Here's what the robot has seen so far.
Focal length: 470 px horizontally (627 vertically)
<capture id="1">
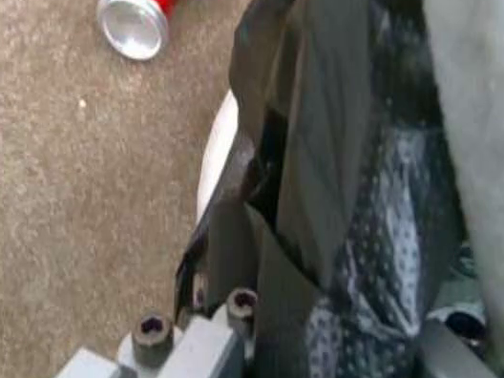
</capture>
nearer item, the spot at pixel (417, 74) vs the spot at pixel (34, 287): The spot at pixel (417, 74).
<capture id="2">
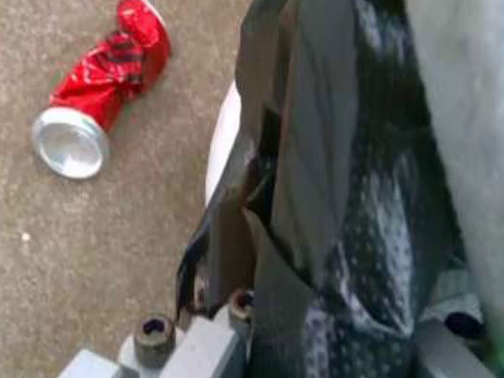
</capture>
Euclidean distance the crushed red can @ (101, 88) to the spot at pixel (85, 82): 1 centimeter.
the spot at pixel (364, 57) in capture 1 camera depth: 7 centimeters.
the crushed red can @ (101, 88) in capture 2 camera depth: 34 centimeters.
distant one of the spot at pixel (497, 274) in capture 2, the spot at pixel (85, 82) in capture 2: The spot at pixel (85, 82) in capture 2.
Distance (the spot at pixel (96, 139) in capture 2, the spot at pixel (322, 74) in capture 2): 27 centimeters.
